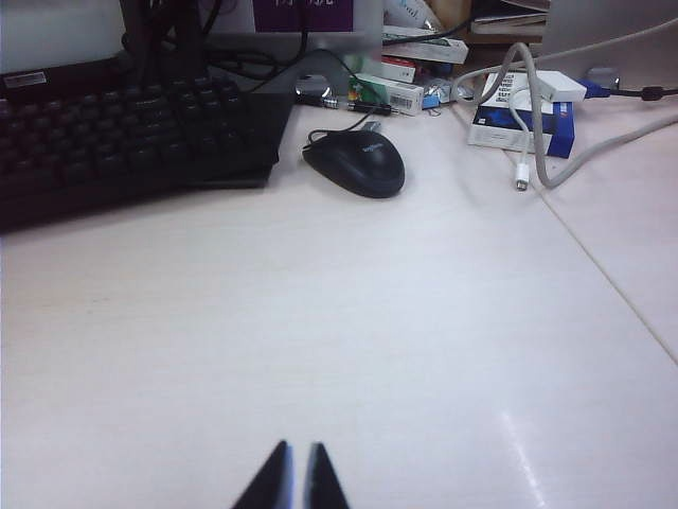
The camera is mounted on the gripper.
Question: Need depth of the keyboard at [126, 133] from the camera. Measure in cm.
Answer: 40.4 cm

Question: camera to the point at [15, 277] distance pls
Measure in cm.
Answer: 32.6 cm

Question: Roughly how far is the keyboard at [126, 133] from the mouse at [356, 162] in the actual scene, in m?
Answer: 0.194 m

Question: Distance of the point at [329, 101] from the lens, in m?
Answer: 0.576 m

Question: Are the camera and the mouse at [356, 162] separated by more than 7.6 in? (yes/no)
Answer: yes

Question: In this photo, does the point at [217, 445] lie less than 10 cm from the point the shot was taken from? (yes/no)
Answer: no

